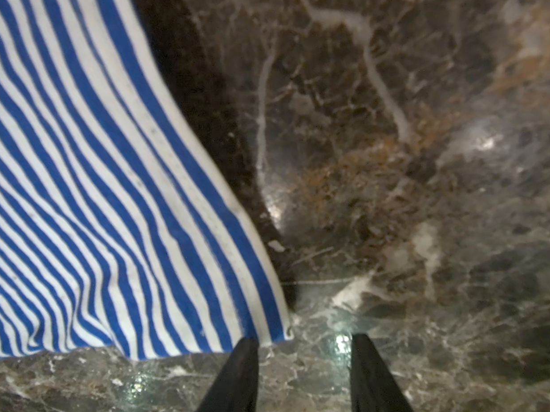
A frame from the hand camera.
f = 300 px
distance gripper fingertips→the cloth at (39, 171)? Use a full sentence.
The gap from the gripper tips to the cloth at (39, 171) is around 102 mm.
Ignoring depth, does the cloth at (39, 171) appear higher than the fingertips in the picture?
Yes.
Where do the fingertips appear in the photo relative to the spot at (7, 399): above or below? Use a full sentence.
In the photo, the fingertips are above the spot at (7, 399).
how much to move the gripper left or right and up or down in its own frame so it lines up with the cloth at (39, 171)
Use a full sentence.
The gripper should go 86 mm to the left and 47 mm up.
